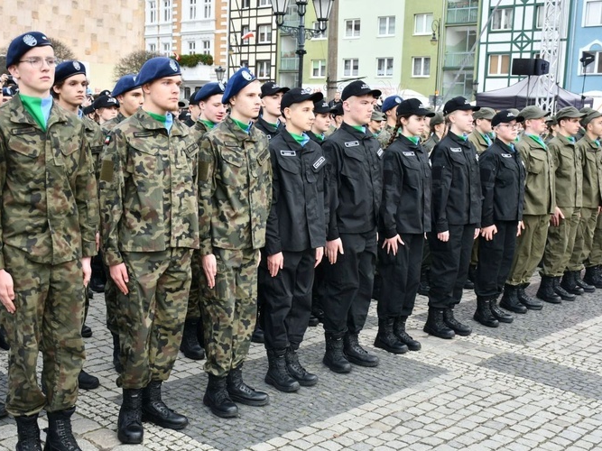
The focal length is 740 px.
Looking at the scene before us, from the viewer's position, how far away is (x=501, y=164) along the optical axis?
8032mm

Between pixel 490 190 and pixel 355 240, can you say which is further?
pixel 490 190

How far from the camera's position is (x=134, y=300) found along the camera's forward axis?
4521mm

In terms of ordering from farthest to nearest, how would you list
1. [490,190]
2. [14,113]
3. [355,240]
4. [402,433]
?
[490,190] > [355,240] > [402,433] > [14,113]

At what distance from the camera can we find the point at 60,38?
34655mm

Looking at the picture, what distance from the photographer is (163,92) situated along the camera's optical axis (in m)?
4.65

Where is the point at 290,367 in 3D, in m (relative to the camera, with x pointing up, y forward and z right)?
(-1.13, 5.84, -0.09)

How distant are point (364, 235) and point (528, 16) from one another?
125 feet

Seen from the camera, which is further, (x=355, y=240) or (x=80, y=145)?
(x=355, y=240)

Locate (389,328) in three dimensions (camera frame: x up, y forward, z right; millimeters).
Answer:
(-966, 6887, 826)

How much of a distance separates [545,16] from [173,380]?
13137mm

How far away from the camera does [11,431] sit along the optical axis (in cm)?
460

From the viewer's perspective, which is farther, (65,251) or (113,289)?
(113,289)

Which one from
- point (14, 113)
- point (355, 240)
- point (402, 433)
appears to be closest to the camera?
point (14, 113)

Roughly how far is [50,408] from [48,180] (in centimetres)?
132

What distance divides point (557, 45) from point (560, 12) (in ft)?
2.37

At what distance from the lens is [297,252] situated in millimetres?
5613

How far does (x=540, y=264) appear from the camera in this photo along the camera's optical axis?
10957 mm

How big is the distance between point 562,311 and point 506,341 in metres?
1.79

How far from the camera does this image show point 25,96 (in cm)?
408

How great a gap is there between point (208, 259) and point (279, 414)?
1202 millimetres

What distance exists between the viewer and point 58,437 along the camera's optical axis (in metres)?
4.25

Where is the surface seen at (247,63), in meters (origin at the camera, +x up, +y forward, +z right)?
(12.56, 57.01, -4.13)
